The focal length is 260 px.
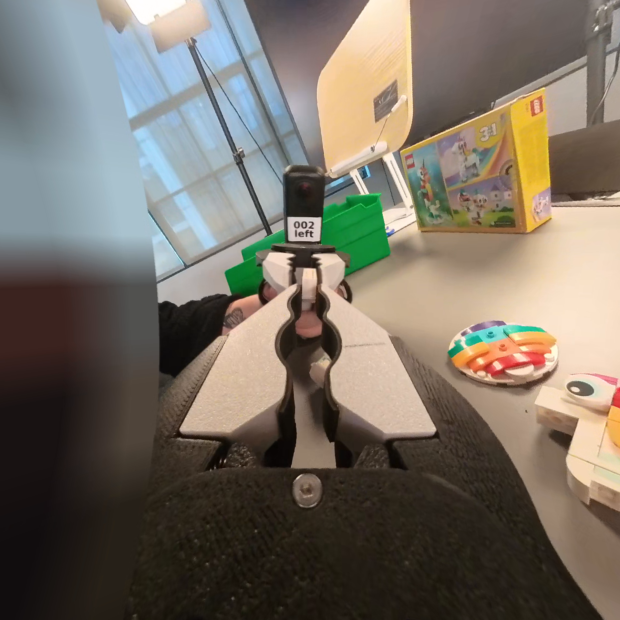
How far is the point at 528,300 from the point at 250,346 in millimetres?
247

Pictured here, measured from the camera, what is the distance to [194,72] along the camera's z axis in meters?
2.352

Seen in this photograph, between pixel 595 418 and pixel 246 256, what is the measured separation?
58.8cm

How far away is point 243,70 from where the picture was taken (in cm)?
238.5

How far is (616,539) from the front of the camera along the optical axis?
9.9cm

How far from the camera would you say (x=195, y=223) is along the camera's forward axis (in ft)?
9.181

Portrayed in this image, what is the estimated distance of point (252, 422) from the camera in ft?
0.218

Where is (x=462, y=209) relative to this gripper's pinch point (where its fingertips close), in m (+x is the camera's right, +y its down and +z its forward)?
(0.223, -0.134, 0.226)

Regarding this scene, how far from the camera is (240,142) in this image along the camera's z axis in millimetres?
2592

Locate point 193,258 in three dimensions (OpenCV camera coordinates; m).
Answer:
(-1.304, -0.582, 2.921)

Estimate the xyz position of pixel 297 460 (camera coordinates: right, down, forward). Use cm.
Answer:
(-0.9, 10.9, 18.8)

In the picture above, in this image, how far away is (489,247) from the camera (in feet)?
1.079

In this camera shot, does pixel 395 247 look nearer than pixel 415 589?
No

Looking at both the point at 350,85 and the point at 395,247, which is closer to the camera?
the point at 395,247

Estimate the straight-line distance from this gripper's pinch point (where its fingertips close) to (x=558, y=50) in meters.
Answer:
2.208

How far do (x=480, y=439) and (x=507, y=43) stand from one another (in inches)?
82.36

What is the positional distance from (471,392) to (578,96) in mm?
4329

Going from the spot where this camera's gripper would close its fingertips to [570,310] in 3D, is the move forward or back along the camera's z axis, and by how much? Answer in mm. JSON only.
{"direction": "forward", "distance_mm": 42}

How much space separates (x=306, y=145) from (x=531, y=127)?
1.339m

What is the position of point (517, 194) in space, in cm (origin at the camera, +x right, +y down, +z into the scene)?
(24.3, -13.4, 30.4)

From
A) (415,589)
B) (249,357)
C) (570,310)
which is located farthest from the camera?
(570,310)

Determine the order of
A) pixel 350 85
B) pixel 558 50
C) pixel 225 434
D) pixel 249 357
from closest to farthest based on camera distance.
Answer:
pixel 225 434, pixel 249 357, pixel 350 85, pixel 558 50

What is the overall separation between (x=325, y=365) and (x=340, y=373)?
0.437ft

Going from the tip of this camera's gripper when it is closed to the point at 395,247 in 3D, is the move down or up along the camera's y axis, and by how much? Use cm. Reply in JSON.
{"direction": "up", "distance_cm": 10.2}

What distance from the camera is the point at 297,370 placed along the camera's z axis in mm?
283

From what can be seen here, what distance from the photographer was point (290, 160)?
270.1 centimetres

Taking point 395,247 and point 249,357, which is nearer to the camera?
point 249,357
